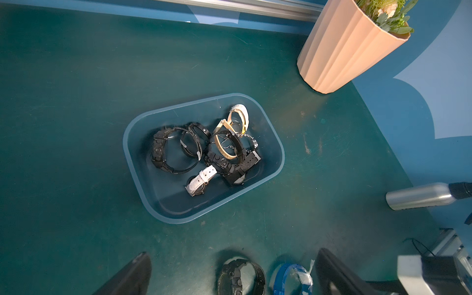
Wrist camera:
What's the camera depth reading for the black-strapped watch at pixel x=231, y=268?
241 millimeters.
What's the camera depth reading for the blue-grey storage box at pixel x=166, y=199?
267 millimeters.
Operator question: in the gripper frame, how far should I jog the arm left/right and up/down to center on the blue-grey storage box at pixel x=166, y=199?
Aligning the claw with the blue-grey storage box at pixel x=166, y=199 in the gripper's own frame takes 108 millimeters left and 91 millimeters down.
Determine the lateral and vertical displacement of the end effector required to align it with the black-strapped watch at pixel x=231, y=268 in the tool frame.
Needs 2 millimeters left and 159 millimeters down to point at the black-strapped watch at pixel x=231, y=268.
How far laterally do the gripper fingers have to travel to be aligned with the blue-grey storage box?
Maybe 108 millimeters left.
